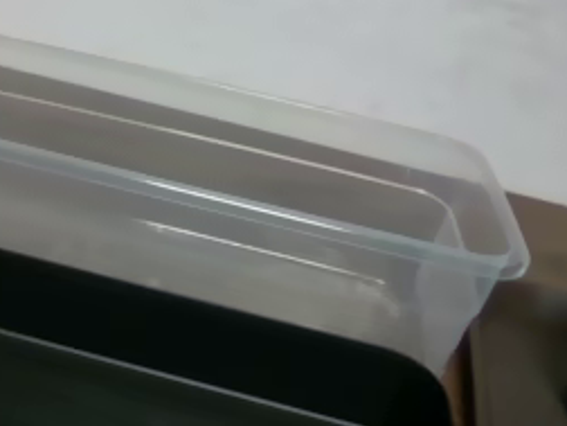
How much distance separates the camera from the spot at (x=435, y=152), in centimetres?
I'd say 41.9 cm.

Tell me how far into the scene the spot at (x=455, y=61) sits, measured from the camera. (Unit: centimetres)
Its depth is about 60.1 cm.

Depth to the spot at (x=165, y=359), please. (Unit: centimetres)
Approximately 34.6 cm.

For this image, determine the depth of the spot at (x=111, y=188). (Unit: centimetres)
About 32.8 cm from the camera.

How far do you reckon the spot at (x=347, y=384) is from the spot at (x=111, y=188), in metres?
roughly 0.141 m

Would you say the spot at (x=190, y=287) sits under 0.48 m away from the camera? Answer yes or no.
yes

